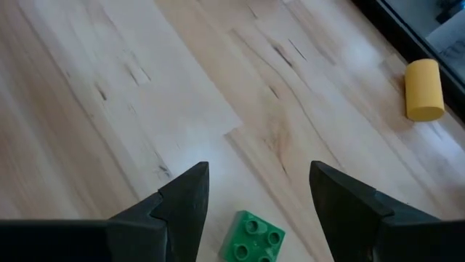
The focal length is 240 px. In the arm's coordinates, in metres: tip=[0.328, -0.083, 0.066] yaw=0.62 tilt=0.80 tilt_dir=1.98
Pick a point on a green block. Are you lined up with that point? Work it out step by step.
Green block: pixel (253, 236)
Where the gripper would land if it went straight down: (229, 196)
Offset right in the picture ≈ 0.013 m
Offset up in the picture ≈ -0.028 m
Picture right, in the arm's axes = (cos(yaw), sin(yaw)) = (cos(0.62), sin(0.62)) = (0.814, 0.581)
Picture up, in the arm's axes = (-sin(yaw), cos(yaw)) = (-0.581, 0.814)
Move = offset right · picture right + offset up · picture up = 0.013 · (0.814, 0.581) + (-0.028) · (-0.581, 0.814) = (0.027, -0.015) m
Target = tip + move = (0.328, -0.083) + (0.027, -0.015) = (0.355, -0.098) m
Length of the move = √(0.027² + (-0.015)²) = 0.031 m
Lined up (within 0.02 m)? 0.031 ≥ 0.02, so no
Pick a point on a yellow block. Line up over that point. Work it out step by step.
Yellow block: pixel (423, 89)
Where the gripper would land if it went straight down: (229, 196)
Offset right in the picture ≈ 0.192 m
Offset up in the picture ≈ 0.110 m
Picture right, in the arm's axes = (cos(yaw), sin(yaw)) = (cos(0.62), sin(0.62)) = (0.814, 0.581)
Picture up, in the arm's axes = (-sin(yaw), cos(yaw)) = (-0.581, 0.814)
Move = offset right · picture right + offset up · picture up = 0.192 · (0.814, 0.581) + 0.110 · (-0.581, 0.814) = (0.092, 0.201) m
Target = tip + move = (0.328, -0.083) + (0.092, 0.201) = (0.420, 0.118) m
Length of the move = √(0.092² + 0.201²) = 0.221 m
Already lined up (within 0.02 m)? 0.221 ≥ 0.02, so no
